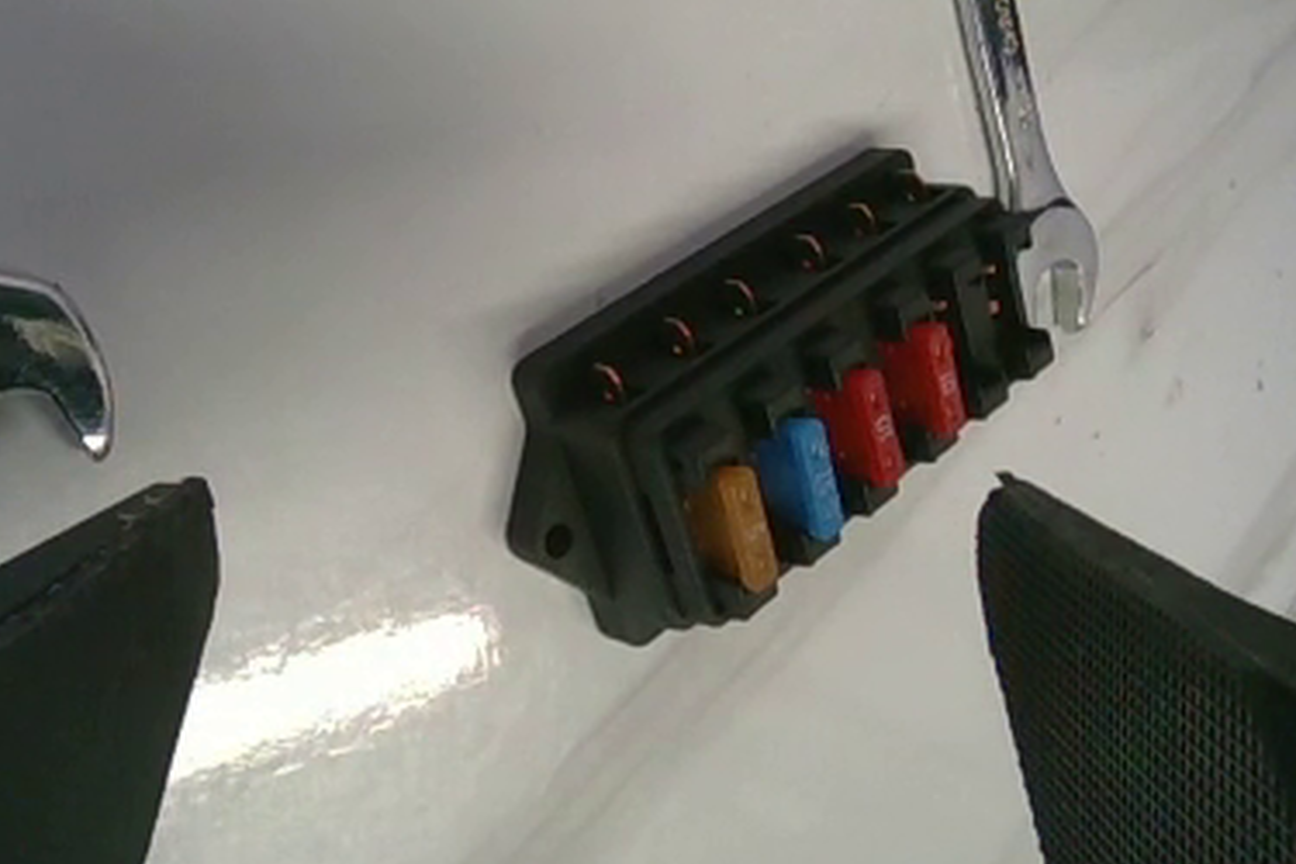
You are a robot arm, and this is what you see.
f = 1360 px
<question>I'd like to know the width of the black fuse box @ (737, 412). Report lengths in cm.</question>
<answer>4.9</answer>
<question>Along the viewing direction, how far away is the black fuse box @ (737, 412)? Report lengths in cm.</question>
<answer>20.2</answer>
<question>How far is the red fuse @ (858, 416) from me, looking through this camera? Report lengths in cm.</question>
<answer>20.9</answer>
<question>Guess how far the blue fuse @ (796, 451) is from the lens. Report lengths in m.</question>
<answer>0.200</answer>
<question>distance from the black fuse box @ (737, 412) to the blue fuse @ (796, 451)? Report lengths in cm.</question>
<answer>1.0</answer>
